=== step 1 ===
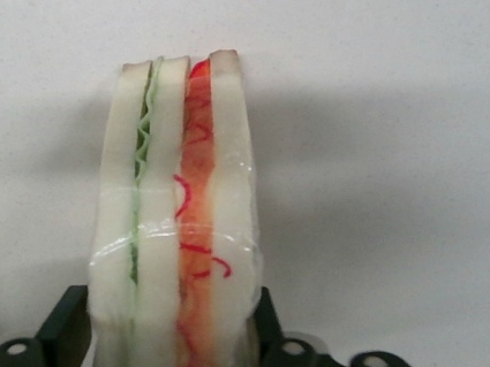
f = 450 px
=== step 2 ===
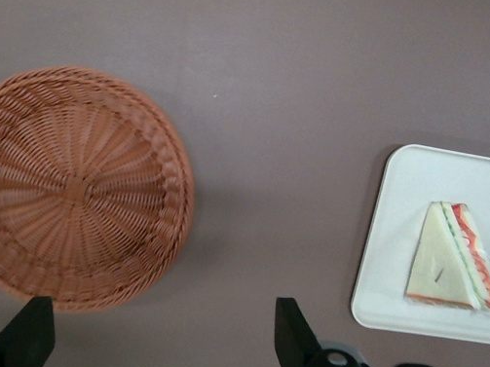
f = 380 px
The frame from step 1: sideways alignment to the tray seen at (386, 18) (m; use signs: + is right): 0.087
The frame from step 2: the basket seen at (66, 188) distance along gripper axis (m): 0.319
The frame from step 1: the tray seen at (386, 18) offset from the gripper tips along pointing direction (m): 0.037
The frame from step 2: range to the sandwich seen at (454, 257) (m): 0.464
